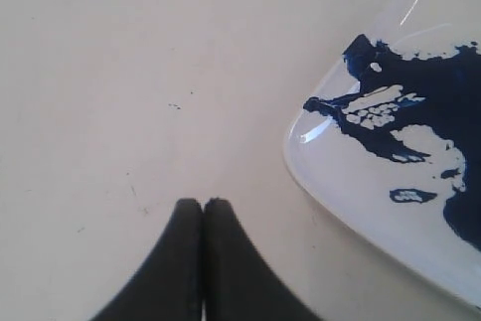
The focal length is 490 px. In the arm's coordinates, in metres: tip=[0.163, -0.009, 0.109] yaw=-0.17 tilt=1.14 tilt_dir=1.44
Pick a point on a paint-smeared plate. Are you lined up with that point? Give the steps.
Paint-smeared plate: at (402, 140)
Where the gripper would land if lowered vertically: below the picture
Gap right in the picture ≈ 0.110 m
Gap up in the picture ≈ 0.124 m
Picture right, in the arm's axes = (cos(yaw), sin(yaw)) = (cos(-0.17), sin(-0.17)) = (0.986, -0.169)
Picture up, in the arm's axes = (-sin(yaw), cos(yaw)) = (0.169, 0.986)
Move = gap right × picture right + gap up × picture up = 0.110 × (0.986, -0.169) + 0.124 × (0.169, 0.986) = (0.129, 0.104) m
Target = tip + move = (0.163, -0.009) + (0.129, 0.104) = (0.292, 0.095) m
Distance to move = √(0.129² + 0.104²) = 0.166 m
Lined up (within 0.02 m)? 0.166 ≥ 0.02, so no
